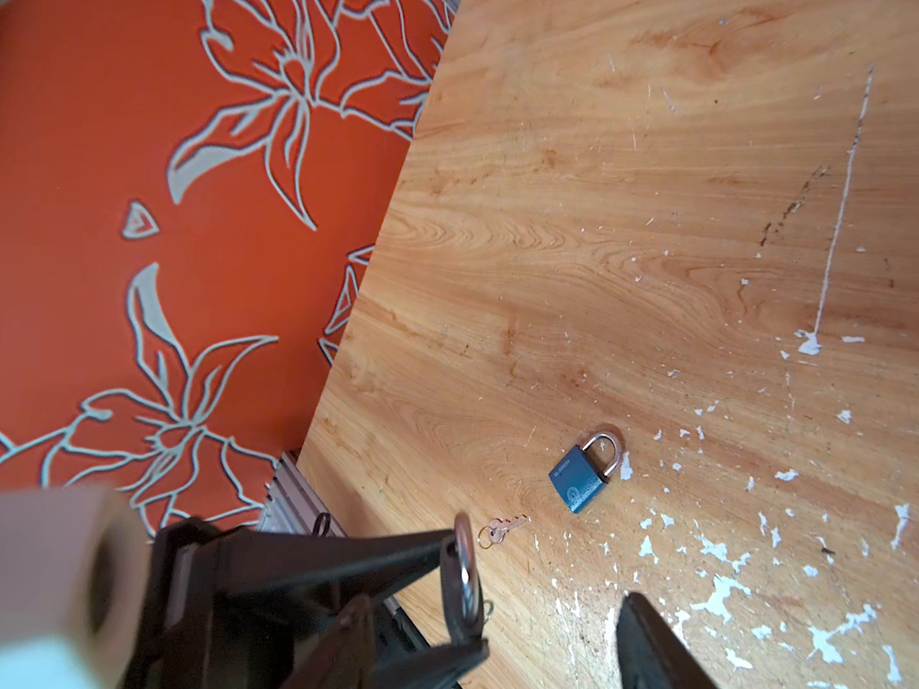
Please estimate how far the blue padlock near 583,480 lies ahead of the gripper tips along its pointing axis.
~198 mm.
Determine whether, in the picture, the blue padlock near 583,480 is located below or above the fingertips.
Above.
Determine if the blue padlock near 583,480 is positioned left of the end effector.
No.
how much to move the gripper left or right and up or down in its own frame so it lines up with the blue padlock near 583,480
Right by 69 mm, then down by 133 mm.
